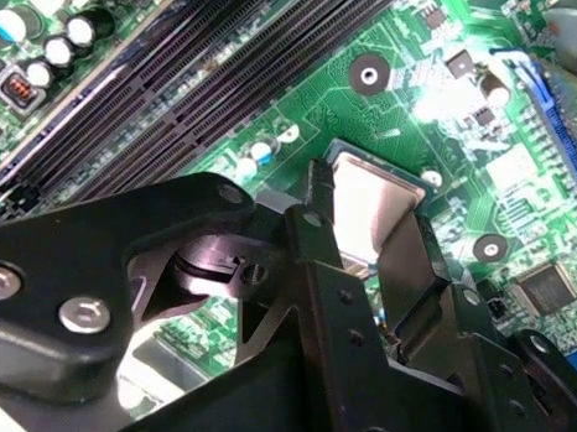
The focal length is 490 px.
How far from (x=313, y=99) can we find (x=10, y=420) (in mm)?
113

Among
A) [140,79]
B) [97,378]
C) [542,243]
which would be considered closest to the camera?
[97,378]

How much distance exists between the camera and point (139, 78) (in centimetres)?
14.1

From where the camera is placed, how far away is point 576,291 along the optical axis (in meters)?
0.175

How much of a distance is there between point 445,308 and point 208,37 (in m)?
0.094

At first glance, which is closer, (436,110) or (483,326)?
(483,326)

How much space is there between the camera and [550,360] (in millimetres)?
108

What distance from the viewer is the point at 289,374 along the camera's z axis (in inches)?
2.98

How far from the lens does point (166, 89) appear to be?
0.145m

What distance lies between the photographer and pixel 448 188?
15.8cm

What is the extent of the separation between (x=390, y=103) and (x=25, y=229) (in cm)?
10.4

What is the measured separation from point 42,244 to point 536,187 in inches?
5.63

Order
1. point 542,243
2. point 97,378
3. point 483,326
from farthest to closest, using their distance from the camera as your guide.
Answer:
point 542,243 > point 483,326 > point 97,378

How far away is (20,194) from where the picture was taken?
0.159 metres

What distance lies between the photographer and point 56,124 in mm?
126

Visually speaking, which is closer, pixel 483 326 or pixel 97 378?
pixel 97 378

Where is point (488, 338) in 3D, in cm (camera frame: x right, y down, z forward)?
(4.6, 2.8, 10.8)

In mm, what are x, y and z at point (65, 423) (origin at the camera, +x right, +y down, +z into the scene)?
(-29, 27, 64)

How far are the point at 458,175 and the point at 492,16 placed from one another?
0.156 ft

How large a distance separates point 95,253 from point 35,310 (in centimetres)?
1.5

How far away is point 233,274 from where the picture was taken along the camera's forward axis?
0.111m

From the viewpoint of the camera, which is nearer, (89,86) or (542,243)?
(89,86)

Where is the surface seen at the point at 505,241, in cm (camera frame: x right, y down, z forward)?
(7.6, 0.9, 16.6)
